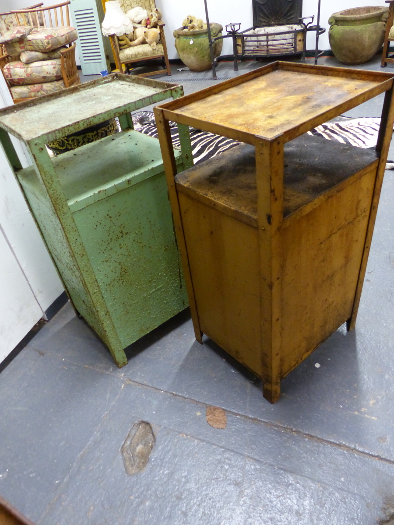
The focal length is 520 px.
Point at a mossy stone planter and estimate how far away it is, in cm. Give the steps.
Pixel: (357, 33)
Opposite edges: (335, 55), (383, 7)
Size in pixels = √((383 − 335)² + (55 − 7)²) = 68 px
Physical size ≈ 57.9 cm
Distance = focal length × physical size ÷ size in pixels = 520 × 57.9 ÷ 68 = 442.8 cm
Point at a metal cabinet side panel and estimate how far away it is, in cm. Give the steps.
Pixel: (134, 257)
Opposite edges: (125, 189), (145, 333)
Size in pixels = √((145 − 125)² + (333 − 189)²) = 145 px
Physical size ≈ 58.7 cm
Distance = focal length × physical size ÷ size in pixels = 520 × 58.7 ÷ 145 = 210.5 cm
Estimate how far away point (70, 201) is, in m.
1.897
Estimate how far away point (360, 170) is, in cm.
179.8
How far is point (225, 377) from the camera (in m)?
2.153
